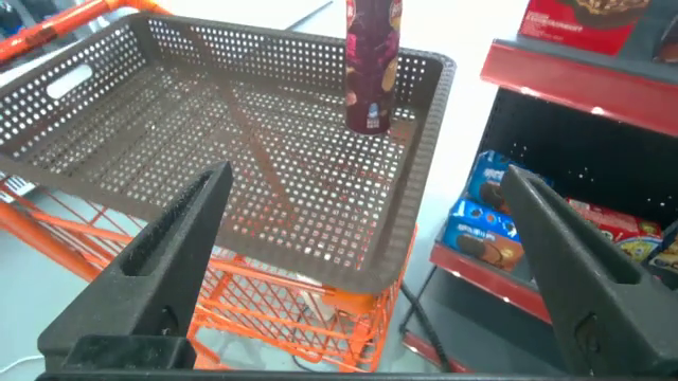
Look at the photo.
Operator: please estimate depth for the spot at pixel 288,218
Round it. Tell me briefly.
Robot: It's roughly 39cm from the lens.
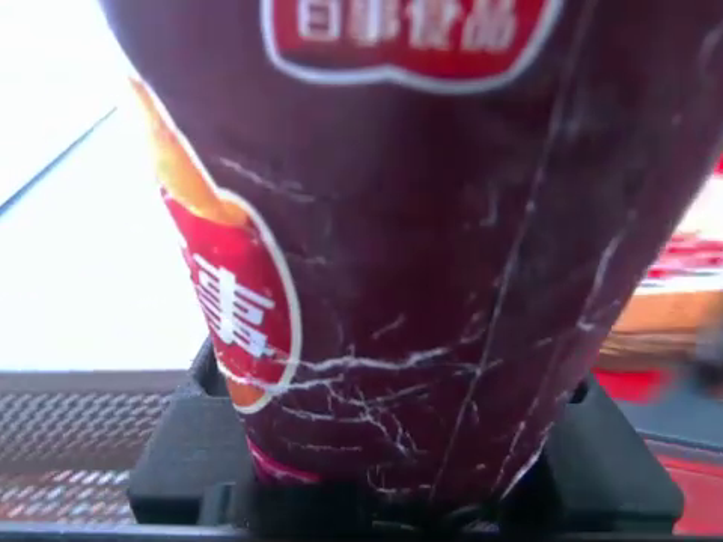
Operator: please estimate depth for the spot at pixel 643,372
Round it. Tell me briefly.
Robot: It's roughly 25cm from the lens.
